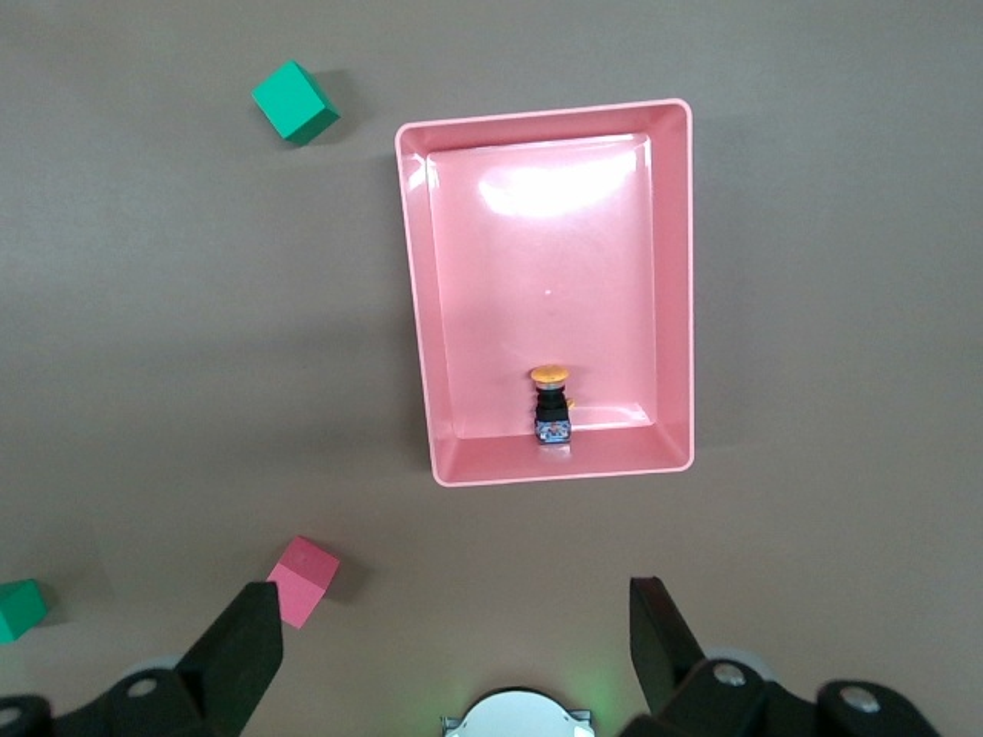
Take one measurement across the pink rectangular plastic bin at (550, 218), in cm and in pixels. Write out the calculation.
Real span ≈ 32.4 cm
Opposite edges: (542, 112), (567, 476)
Span in pixels = √((567 − 542)² + (476 − 112)²) = 365 px
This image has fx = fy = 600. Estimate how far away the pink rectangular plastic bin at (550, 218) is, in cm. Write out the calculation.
Depth = focal length × real span ÷ span in pixels = 600 × 32.4 ÷ 365 = 53.3 cm
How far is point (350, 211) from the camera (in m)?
0.59
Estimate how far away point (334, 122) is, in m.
0.57
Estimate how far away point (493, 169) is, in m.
0.58
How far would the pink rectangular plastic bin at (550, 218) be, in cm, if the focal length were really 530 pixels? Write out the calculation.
Depth = focal length × real span ÷ span in pixels = 530 × 32.4 ÷ 365 = 47.0 cm
